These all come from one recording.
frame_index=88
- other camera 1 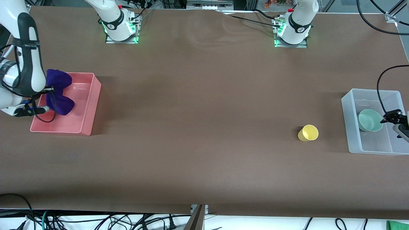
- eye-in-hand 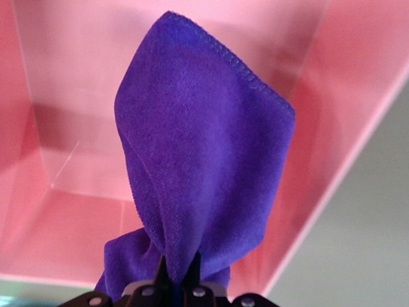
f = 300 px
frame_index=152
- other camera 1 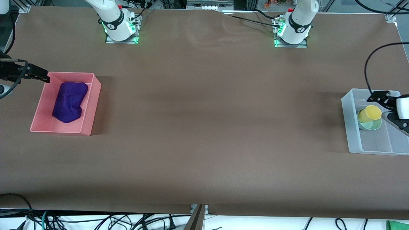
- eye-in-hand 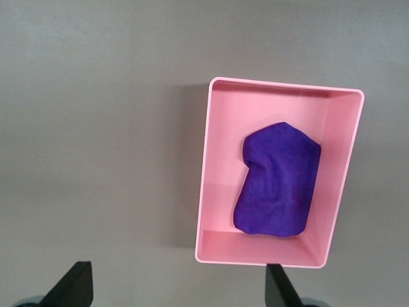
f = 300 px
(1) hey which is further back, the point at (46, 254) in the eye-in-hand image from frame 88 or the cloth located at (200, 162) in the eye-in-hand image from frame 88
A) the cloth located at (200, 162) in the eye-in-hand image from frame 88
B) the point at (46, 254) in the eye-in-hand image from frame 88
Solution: B
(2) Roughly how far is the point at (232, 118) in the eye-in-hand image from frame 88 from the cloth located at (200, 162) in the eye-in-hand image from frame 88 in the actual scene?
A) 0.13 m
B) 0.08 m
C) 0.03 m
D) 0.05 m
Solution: C
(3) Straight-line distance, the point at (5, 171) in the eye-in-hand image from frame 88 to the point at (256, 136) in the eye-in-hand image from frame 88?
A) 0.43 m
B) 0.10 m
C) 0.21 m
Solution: C
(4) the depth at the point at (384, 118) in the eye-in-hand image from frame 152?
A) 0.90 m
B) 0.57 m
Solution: B
